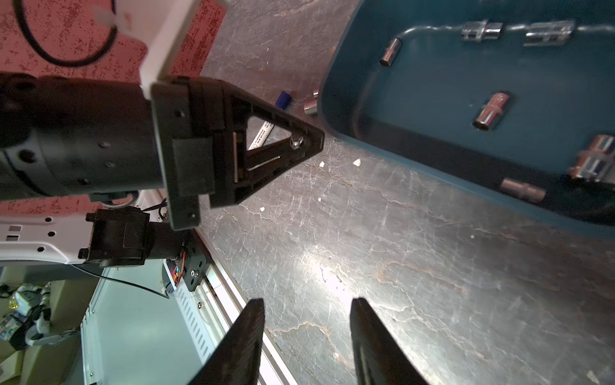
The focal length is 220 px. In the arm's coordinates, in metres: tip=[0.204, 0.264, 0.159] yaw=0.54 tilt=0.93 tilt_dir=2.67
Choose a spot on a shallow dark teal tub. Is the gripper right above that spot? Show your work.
Shallow dark teal tub: at (404, 110)
Going straight down, the gripper lands at: (393, 283)
Gap right in the image ≈ 0.031 m
Gap up in the image ≈ 0.167 m
Image right, in the arm's axes = (cos(yaw), sin(yaw)) = (cos(0.54), sin(0.54)) = (0.858, 0.514)
Image up, in the arm's axes = (-sin(yaw), cos(yaw)) = (-0.514, 0.858)
Move = gap right × image right + gap up × image up = 0.031 × (0.858, 0.514) + 0.167 × (-0.514, 0.858) = (-0.059, 0.159) m
New position = tip + move = (0.204, 0.264) + (-0.059, 0.159) = (0.145, 0.423) m
Distance to move = √((-0.059)² + 0.159²) = 0.170 m
Lined up (within 0.02 m)? 0.170 ≥ 0.02, so no
